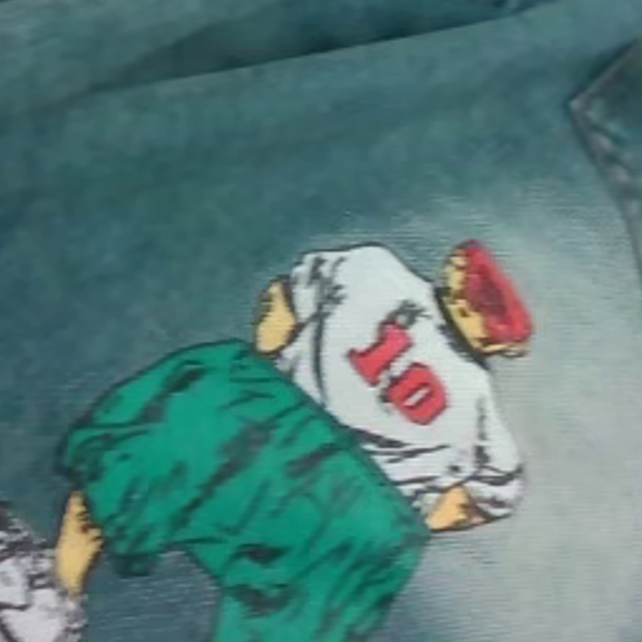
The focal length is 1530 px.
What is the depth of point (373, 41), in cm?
32.0
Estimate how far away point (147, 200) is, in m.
0.27
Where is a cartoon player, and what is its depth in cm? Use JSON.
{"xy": [295, 459], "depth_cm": 25.8}
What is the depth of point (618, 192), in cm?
37.3
